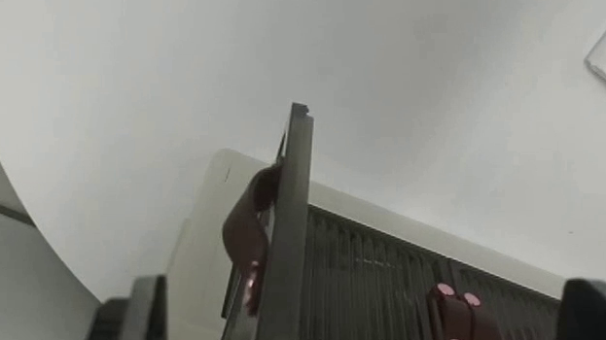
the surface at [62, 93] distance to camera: 70 cm
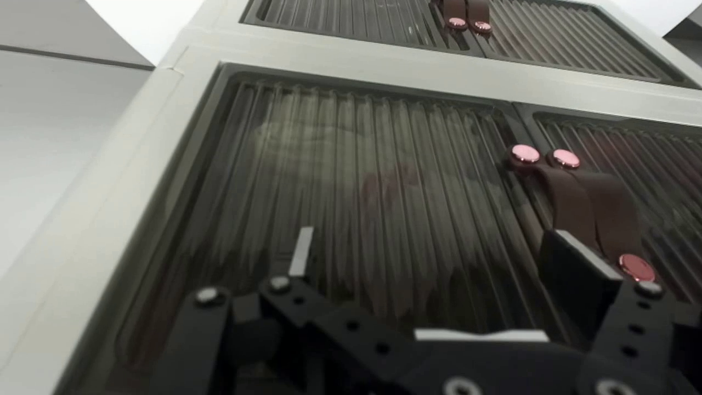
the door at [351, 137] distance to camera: 23 cm
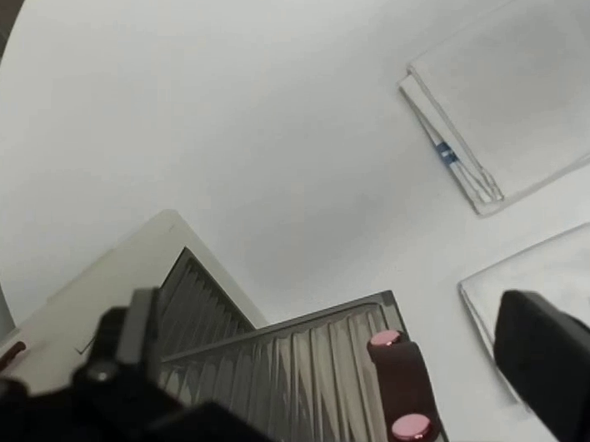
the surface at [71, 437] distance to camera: 10 cm
